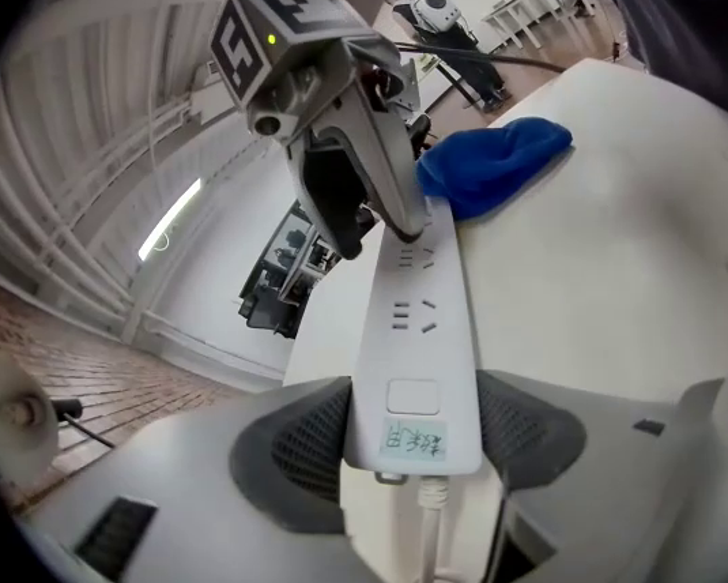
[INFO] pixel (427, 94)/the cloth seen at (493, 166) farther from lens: pixel (427, 94)
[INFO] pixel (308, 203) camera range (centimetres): 15
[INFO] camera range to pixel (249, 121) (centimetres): 10
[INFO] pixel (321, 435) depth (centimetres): 7
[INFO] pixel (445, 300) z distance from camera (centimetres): 11
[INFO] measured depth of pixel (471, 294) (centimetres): 13
